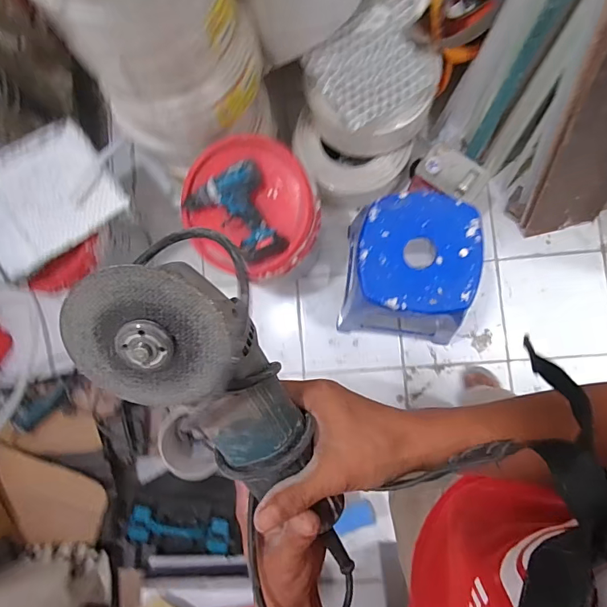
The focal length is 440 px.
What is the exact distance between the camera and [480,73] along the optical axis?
1.123 m

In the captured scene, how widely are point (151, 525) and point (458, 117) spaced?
4.473 feet

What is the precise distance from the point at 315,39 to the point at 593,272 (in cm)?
99.2

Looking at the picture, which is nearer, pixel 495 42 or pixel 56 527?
pixel 495 42

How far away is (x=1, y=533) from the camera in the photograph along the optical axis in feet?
3.593

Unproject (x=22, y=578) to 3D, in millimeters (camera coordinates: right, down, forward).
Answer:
(-666, 651, 1033)

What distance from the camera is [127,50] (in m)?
0.773

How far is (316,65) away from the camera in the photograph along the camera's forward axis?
41.72 inches

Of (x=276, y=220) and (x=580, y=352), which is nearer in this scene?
(x=276, y=220)

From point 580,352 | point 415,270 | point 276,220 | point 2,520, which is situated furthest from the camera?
point 580,352

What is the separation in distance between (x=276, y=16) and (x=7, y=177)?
73.4 centimetres

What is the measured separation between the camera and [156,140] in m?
1.009

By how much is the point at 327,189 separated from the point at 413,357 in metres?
0.560

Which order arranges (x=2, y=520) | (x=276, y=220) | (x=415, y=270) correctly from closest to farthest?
(x=415, y=270)
(x=276, y=220)
(x=2, y=520)

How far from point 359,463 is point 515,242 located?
1189mm

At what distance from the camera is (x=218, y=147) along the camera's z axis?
95.0 centimetres

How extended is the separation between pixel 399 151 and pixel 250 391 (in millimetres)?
1109

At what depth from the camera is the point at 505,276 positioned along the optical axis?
1.294 metres

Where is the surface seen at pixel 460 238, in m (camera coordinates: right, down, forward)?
(0.315, -0.131, 0.873)

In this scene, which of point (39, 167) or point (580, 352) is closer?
point (39, 167)

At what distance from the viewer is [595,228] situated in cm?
125.4

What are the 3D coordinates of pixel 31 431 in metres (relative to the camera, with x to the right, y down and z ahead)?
(-0.755, 0.354, 1.208)

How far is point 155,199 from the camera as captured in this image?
143.9 centimetres
